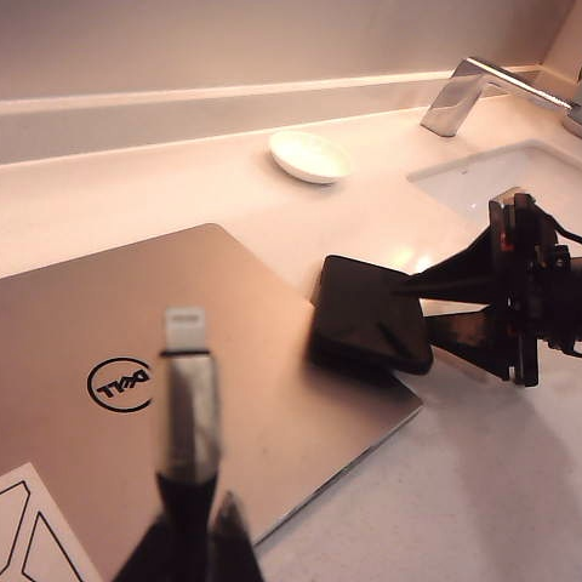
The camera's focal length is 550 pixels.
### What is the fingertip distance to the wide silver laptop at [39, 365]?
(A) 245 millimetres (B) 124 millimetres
(A) 245 millimetres

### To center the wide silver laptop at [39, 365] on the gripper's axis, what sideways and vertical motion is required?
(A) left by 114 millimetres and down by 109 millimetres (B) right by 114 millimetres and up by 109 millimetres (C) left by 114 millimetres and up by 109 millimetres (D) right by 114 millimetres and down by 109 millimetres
(A) left by 114 millimetres and down by 109 millimetres

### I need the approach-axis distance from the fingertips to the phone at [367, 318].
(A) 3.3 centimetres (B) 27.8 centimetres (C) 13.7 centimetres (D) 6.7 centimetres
(B) 27.8 centimetres

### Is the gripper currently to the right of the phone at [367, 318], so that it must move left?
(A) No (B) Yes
(A) No

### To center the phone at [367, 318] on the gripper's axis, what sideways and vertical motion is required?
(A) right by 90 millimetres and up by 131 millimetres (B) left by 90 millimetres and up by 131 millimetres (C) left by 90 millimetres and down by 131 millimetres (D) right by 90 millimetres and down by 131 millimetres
(D) right by 90 millimetres and down by 131 millimetres

